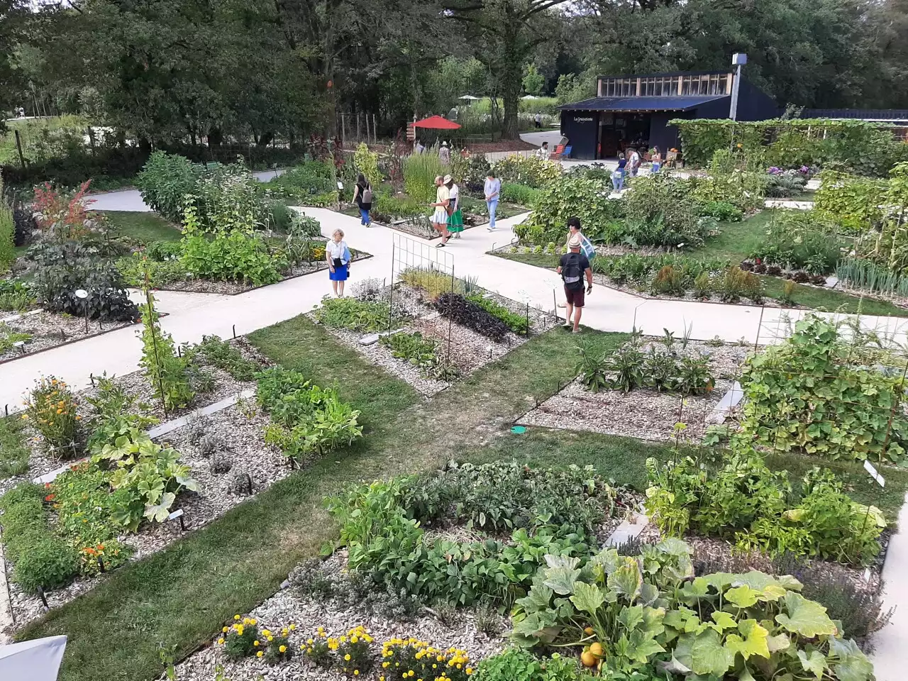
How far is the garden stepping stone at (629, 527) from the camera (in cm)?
518.8
